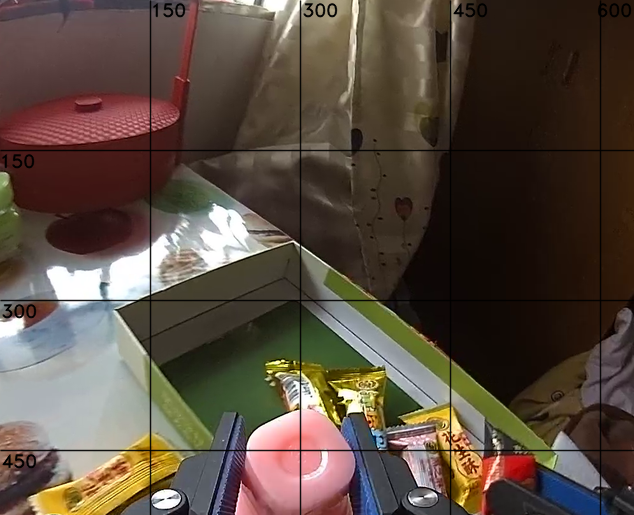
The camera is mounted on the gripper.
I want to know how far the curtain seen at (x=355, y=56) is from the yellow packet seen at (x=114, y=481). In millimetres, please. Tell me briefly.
Best guess: 623 millimeters.

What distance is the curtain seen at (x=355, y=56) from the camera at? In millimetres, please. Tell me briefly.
About 567 millimeters.

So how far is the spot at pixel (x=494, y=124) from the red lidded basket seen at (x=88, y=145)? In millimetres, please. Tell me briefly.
Best guess: 764 millimeters.

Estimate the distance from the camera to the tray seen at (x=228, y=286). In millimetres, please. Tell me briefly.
Around 263 millimeters.

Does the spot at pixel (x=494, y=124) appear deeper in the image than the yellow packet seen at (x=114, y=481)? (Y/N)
Y

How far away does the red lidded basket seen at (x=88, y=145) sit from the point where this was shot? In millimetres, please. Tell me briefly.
Close to 301 millimeters.

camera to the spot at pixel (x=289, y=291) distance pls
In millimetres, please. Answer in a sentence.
The depth is 300 millimeters.

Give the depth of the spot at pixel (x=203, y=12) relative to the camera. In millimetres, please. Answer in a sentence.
The depth is 542 millimeters.

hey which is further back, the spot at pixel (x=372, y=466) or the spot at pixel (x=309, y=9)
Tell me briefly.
The spot at pixel (x=309, y=9).

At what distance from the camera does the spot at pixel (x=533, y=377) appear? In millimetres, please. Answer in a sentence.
The camera is 878 millimeters from the spot at pixel (x=533, y=377).

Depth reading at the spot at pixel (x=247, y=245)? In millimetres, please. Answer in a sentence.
It's roughly 341 millimeters from the lens.

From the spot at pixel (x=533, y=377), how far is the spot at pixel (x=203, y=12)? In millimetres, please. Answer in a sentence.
The distance is about 1086 millimeters.

